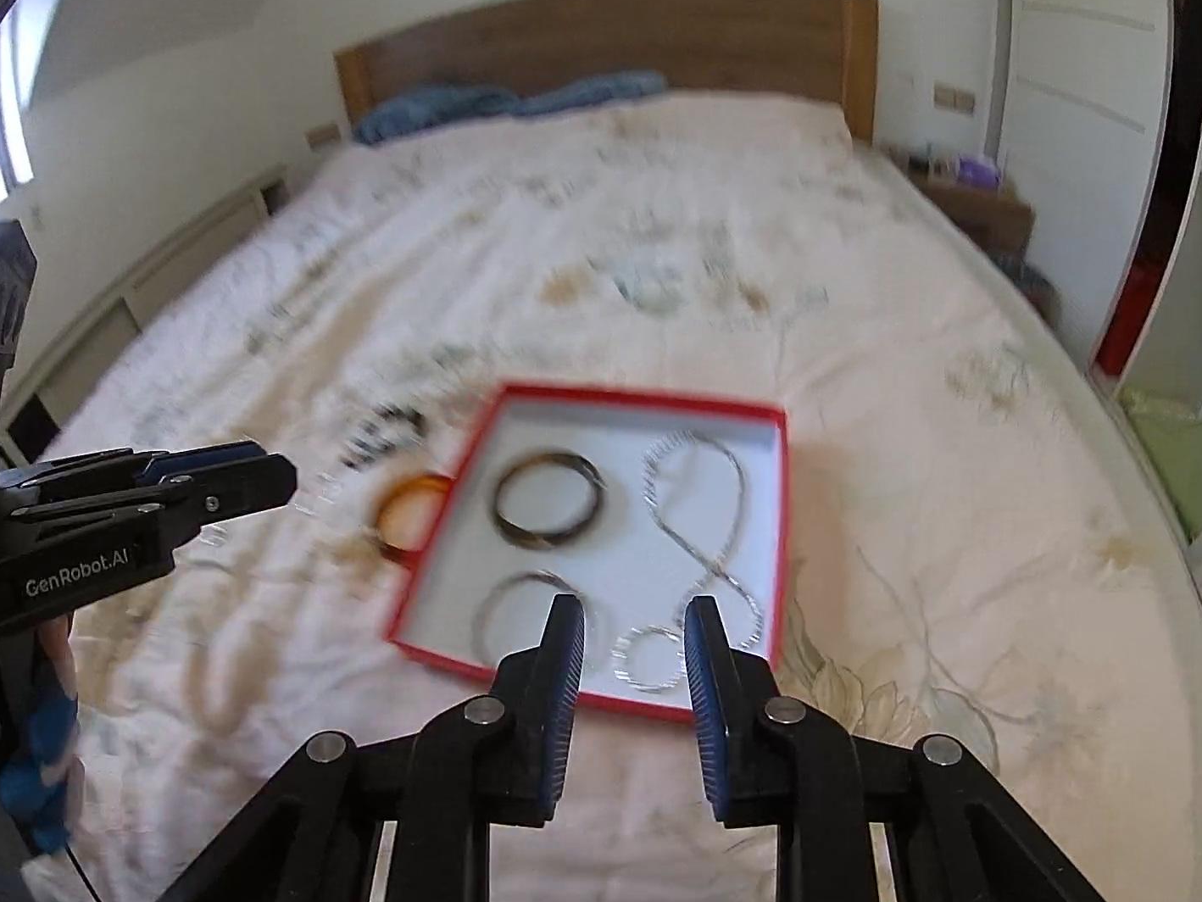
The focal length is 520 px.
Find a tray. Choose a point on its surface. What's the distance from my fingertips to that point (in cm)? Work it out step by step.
Where the fingertips would meet: pixel (637, 621), depth: about 12.9 cm
Tray: pixel (631, 574), depth: about 31.2 cm
Forward = object depth - fingertip depth = 31.2 - 12.9 = 18.3 cm
Right of the fingertips: about -0.2 cm
Down from the fingertips: about 2.2 cm
Distance = sqrt(forward^2 + right^2 + down^2) = sqrt(18.3^2 + (-0.2)^2 + 2.2^2) = 18.4 cm
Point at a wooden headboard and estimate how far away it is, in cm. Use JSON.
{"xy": [806, 42], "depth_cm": 115.0}
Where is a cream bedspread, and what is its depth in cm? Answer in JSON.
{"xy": [990, 581], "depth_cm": 26.5}
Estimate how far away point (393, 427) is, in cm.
40.9
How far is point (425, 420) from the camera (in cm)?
41.5
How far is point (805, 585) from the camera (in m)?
0.291
